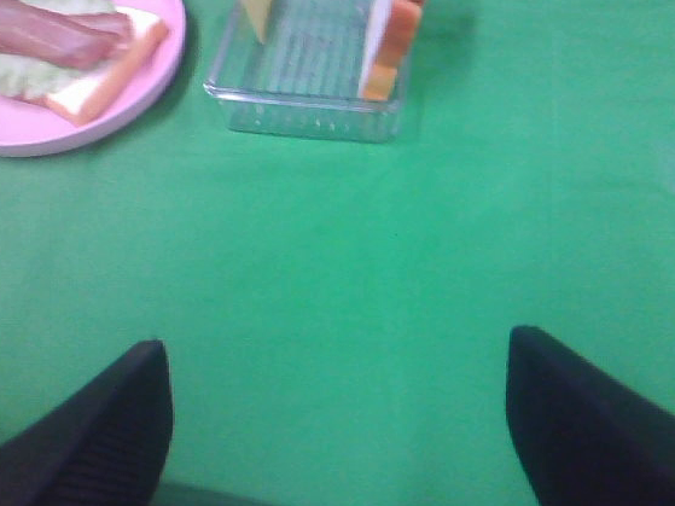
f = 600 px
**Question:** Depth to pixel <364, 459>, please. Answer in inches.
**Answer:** Roughly 13in from the viewpoint.

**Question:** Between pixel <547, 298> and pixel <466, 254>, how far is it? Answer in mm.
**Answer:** ~54mm

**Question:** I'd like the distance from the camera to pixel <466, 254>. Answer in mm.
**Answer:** Estimated at 383mm.

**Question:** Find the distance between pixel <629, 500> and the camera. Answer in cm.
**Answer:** That's 8cm.

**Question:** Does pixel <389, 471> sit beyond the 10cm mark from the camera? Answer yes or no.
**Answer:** yes

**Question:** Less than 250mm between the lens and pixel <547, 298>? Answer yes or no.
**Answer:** no

